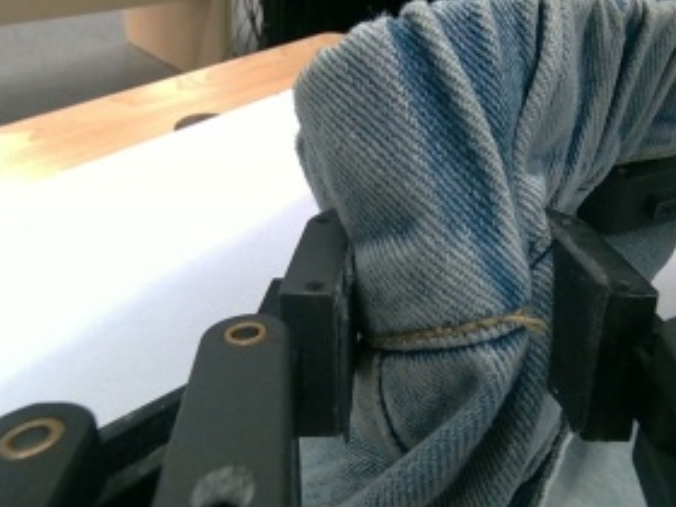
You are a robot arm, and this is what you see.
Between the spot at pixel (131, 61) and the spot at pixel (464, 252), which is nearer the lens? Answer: spot at pixel (464, 252)
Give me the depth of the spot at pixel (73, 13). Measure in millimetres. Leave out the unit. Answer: 1403
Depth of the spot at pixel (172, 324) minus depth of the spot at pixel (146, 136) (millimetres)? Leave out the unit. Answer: -145
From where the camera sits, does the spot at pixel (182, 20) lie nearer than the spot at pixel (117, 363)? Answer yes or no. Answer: no
